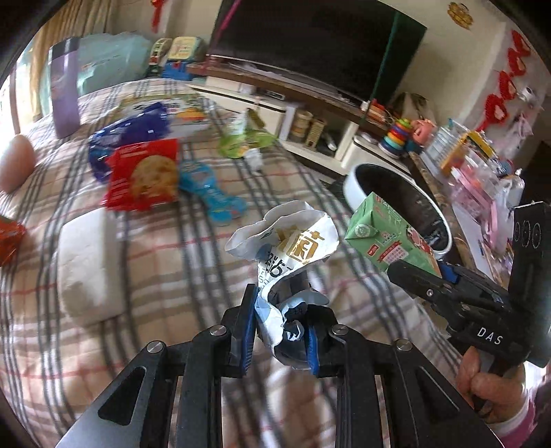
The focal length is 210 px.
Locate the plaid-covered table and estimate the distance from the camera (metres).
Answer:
(172, 261), 0.147 metres

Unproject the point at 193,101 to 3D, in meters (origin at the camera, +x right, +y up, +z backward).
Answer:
(-0.160, 0.254, -0.315)

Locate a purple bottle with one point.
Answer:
(63,92)

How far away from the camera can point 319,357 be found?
65 millimetres

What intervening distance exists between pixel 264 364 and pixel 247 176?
198 millimetres

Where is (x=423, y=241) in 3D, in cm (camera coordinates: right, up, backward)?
(12.2, -0.4, -14.9)

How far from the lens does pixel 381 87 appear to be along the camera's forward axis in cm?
87.7

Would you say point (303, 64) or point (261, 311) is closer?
point (261, 311)

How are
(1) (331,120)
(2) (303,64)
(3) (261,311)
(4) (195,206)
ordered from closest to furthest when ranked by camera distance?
(3) (261,311) → (4) (195,206) → (2) (303,64) → (1) (331,120)

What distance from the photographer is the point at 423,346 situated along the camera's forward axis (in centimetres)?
16.1

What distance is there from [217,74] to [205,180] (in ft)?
3.924

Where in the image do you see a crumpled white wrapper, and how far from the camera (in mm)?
(285, 244), 97 mm

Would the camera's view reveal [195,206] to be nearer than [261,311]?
No

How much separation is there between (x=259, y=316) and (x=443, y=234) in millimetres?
343

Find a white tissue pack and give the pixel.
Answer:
[86, 261]

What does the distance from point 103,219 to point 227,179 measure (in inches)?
5.58

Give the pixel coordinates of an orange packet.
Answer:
[10, 237]

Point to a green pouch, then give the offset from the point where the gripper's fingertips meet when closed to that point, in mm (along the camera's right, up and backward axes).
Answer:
[244,137], offset (-45, 166, -127)

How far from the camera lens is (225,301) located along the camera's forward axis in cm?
14.9

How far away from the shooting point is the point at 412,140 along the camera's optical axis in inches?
36.20

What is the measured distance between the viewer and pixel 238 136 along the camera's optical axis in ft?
0.866

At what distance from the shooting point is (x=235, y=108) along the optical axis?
105.5cm

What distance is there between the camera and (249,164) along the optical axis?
0.824 feet
